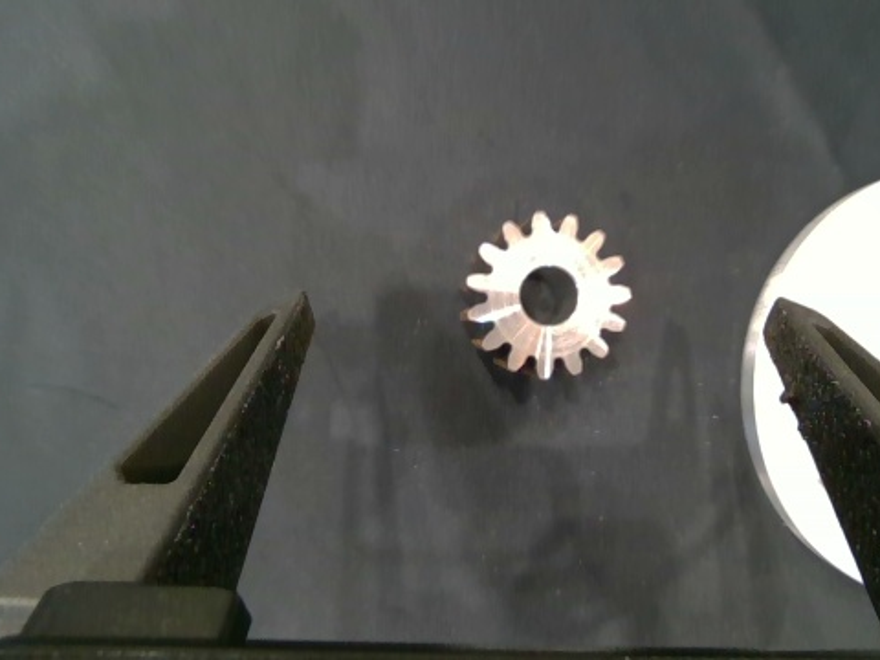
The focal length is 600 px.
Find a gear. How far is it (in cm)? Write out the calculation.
Position in the image: (539, 340)
Endpoints: (468, 280), (610, 307)
Span in pixels = √((610 - 468)² + (307 - 280)²) = 145 px
Real span ≈ 3.9 cm
Distance = focal length × real span / span in pixels = 600 × 3.9 / 145 = 16.1 cm
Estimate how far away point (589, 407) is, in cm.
18.0
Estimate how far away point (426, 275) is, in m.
0.17
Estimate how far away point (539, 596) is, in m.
0.18
